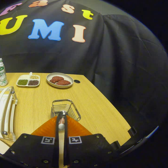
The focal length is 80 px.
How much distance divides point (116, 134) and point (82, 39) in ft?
3.340

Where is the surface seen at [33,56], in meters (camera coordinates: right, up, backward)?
(-0.471, 0.324, -0.593)

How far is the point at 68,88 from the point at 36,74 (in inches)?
12.41

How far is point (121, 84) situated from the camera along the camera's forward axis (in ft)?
2.679

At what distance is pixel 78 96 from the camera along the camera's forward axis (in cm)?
44.2

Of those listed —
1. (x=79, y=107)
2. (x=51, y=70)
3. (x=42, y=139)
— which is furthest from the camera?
(x=51, y=70)

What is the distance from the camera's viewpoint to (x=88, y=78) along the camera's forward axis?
1073 mm

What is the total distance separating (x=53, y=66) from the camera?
770 millimetres

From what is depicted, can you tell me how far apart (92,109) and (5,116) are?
36.6cm

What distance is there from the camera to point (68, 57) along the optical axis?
2.649ft

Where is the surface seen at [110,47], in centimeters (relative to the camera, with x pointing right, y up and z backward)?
(37.8, 52.6, -83.5)

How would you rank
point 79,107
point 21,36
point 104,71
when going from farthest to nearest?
point 104,71, point 21,36, point 79,107

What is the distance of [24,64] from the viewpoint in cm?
56.4

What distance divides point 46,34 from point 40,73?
0.479 meters

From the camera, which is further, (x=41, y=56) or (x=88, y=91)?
(x=41, y=56)

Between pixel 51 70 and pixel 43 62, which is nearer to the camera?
pixel 43 62

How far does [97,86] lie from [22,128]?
0.986 meters

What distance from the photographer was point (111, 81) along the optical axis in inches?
36.08

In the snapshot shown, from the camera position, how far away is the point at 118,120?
32.7 cm

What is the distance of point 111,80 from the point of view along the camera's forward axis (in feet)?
2.978

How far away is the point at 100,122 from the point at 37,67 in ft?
2.558

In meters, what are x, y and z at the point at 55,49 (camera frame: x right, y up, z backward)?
(-0.273, 0.425, -0.688)

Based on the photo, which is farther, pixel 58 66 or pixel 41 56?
pixel 58 66
